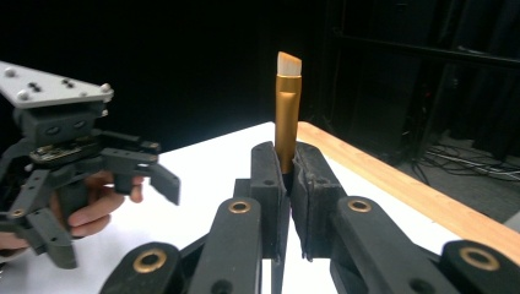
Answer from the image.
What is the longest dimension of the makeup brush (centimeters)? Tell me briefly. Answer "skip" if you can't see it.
around 4.5 cm

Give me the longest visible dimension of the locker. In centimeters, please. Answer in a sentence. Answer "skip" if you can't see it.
skip

